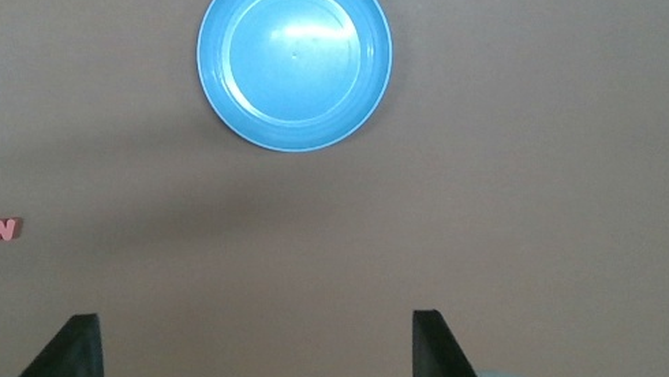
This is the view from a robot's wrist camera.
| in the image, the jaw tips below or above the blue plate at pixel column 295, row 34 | below |
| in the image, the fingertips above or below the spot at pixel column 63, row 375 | above |
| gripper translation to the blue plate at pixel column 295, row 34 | right by 0.6 in / up by 4.3 in / forward by 15.7 in |
